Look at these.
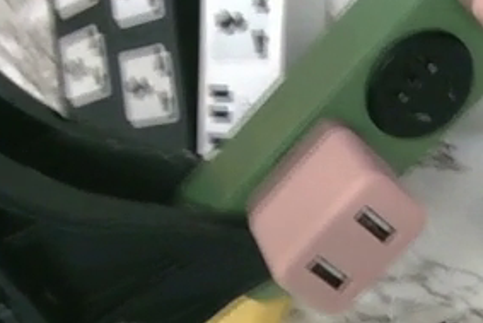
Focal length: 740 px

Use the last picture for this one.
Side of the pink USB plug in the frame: right.
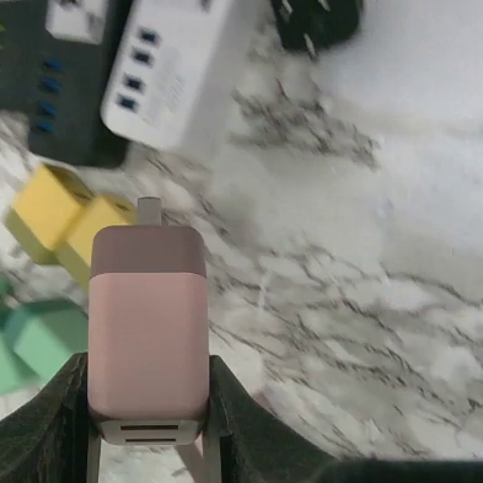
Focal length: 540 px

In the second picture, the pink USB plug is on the left.
